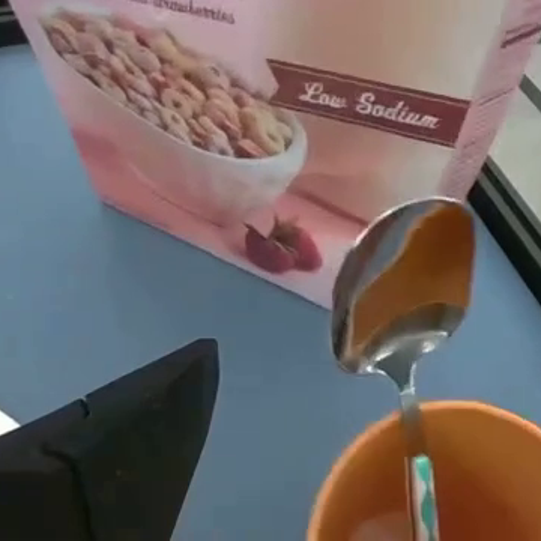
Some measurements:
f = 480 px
With only the camera's flash as light, would the orange cup at pixel 454,480 receive more flash light than the metal spoon at pixel 406,286? no
If each half of the frame held a separate inventory, which half's inventory, right or left, would be missing the metal spoon at pixel 406,286? left
For the orange cup at pixel 454,480 and the metal spoon at pixel 406,286 to be equally far from the camera by moving only the orange cup at pixel 454,480, should the orange cup at pixel 454,480 go toward the camera or away from the camera? toward the camera
